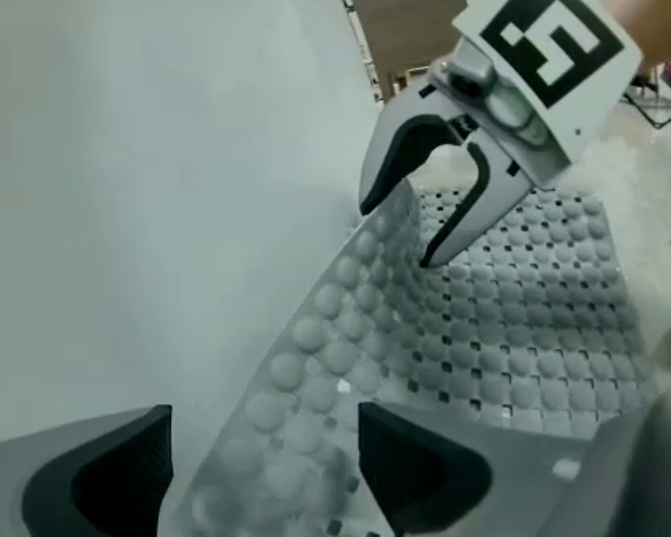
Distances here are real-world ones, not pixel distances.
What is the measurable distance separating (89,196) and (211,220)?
71 mm

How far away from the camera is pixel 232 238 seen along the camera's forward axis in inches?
6.05

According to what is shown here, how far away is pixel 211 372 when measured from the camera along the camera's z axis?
138mm

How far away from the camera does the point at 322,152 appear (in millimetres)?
275

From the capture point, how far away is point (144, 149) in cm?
9.5

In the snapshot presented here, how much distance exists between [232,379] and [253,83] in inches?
9.28

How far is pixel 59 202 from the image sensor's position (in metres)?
0.059

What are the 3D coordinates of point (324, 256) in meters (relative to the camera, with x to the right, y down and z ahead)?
(-0.012, -0.014, 0.277)

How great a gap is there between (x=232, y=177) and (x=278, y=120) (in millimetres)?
87

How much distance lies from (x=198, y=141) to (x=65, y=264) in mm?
103

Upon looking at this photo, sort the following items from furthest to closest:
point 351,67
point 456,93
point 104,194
point 351,67, point 456,93, point 104,194

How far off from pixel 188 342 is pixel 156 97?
0.481 feet

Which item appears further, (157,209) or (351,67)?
(351,67)

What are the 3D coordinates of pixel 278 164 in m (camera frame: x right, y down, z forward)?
(-0.045, -0.091, 0.199)

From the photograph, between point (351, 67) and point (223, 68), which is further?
point (351, 67)

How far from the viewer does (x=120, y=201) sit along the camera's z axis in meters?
0.085

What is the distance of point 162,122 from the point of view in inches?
4.05

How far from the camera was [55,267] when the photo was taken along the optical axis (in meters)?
0.058

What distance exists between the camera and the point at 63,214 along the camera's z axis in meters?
0.061

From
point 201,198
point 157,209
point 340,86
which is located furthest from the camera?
point 340,86

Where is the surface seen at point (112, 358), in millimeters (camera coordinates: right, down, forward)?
(-104, 43, 80)

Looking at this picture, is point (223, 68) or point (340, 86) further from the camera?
point (340, 86)

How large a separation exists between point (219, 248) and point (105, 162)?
8.2 centimetres
